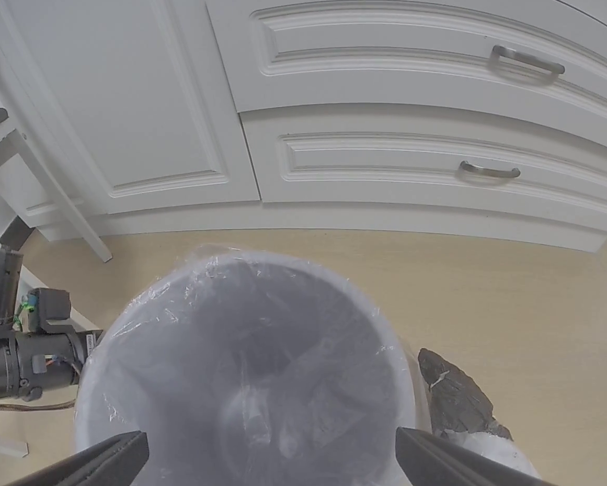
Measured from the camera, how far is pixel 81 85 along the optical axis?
34.6 cm

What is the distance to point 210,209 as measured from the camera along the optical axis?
564mm

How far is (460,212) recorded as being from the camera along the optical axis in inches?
19.61

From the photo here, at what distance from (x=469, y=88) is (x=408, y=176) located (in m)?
0.170

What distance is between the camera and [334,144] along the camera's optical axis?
431 mm

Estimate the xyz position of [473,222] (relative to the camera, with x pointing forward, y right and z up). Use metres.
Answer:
(0.509, 0.337, 0.051)

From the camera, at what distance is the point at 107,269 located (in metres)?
0.566

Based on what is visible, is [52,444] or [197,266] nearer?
[197,266]

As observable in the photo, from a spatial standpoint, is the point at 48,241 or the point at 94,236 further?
the point at 48,241

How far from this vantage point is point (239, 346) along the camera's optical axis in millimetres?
249

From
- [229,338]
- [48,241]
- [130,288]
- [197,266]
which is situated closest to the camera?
[197,266]

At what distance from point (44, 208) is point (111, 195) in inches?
11.14

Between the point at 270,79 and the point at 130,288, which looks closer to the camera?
the point at 270,79

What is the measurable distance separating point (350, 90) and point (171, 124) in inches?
11.20

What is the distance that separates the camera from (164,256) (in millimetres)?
573

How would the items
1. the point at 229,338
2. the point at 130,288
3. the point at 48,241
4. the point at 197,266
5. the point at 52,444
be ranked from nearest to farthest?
the point at 197,266 < the point at 229,338 < the point at 52,444 < the point at 130,288 < the point at 48,241

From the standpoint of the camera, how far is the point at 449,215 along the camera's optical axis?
50.8 centimetres

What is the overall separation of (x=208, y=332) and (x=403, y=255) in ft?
1.333

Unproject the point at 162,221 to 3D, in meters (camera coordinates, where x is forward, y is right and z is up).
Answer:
(0.599, -0.331, 0.061)

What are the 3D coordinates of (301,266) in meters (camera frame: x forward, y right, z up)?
(0.197, -0.001, -0.017)

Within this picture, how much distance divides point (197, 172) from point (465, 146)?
1.499 ft

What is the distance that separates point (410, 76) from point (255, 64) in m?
0.198

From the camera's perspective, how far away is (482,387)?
33.3 cm
